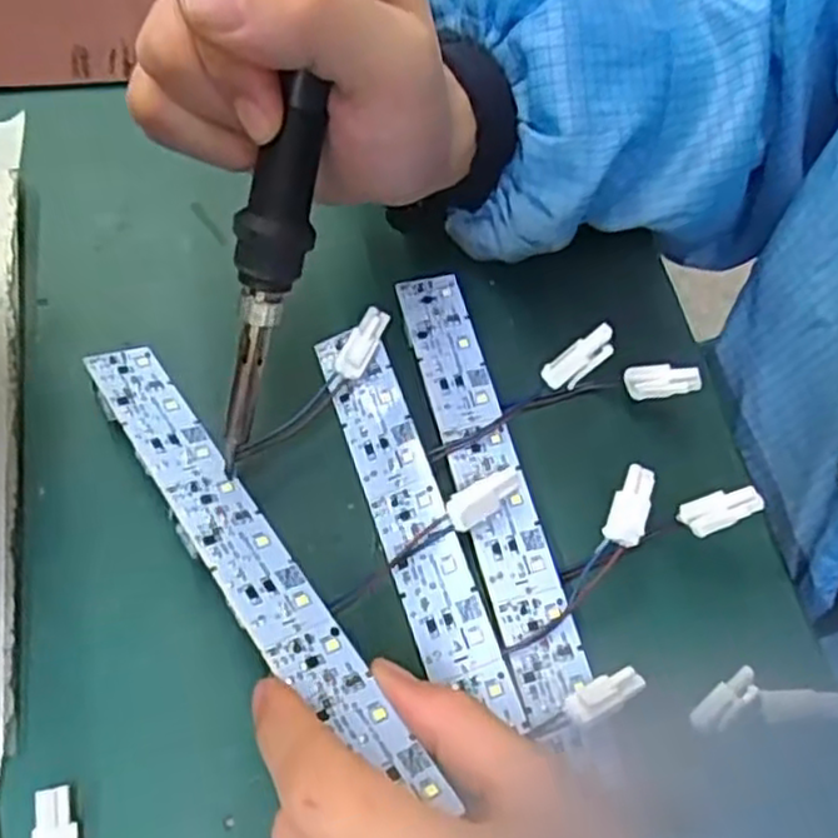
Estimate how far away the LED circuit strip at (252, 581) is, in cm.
25.6
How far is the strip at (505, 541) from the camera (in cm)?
28.8
